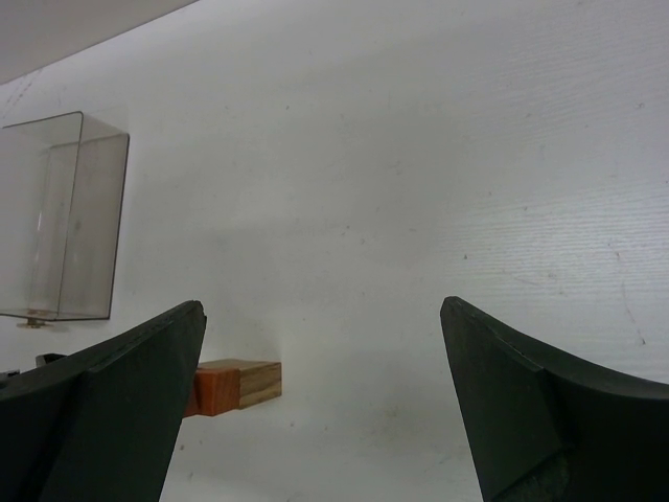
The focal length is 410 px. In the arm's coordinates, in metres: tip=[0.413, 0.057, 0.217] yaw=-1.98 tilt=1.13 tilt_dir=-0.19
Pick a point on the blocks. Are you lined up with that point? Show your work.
Blocks: at (235, 385)
Where the gripper would land if it went straight down: (432, 324)
Gap right in the image ≈ -0.136 m
Gap up in the image ≈ -0.044 m
Image right, in the arm's axes = (cos(yaw), sin(yaw)) = (cos(-1.98), sin(-1.98)) = (-0.398, -0.917)
Image up, in the arm's axes = (-sin(yaw), cos(yaw)) = (0.917, -0.398)
Move = gap right × image right + gap up × image up = -0.136 × (-0.398, -0.917) + (-0.044) × (0.917, -0.398) = (0.014, 0.142) m
Goal = tip + move = (0.413, 0.057) + (0.014, 0.142) = (0.427, 0.199) m
Distance to move = √(0.014² + 0.142²) = 0.143 m
Lined up (within 0.02 m)? 0.143 ≥ 0.02, so no
